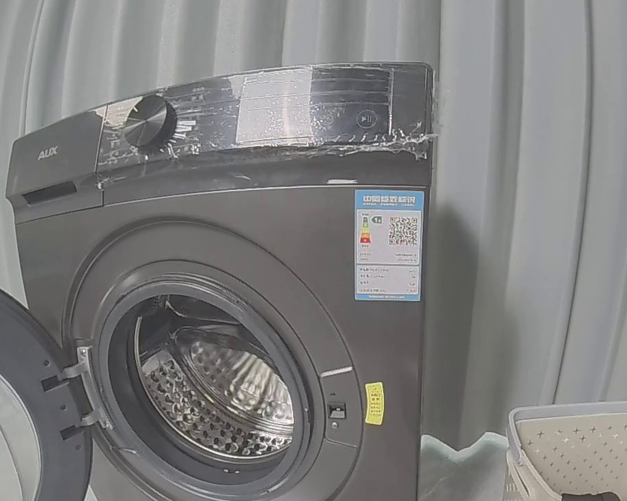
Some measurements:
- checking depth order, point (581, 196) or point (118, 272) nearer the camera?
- Point (118, 272) is the nearer one.
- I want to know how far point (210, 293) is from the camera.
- 16.5 inches or so.
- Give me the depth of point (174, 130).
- Around 15.8 inches.
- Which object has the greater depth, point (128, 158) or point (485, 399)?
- Point (485, 399), it's more distant.
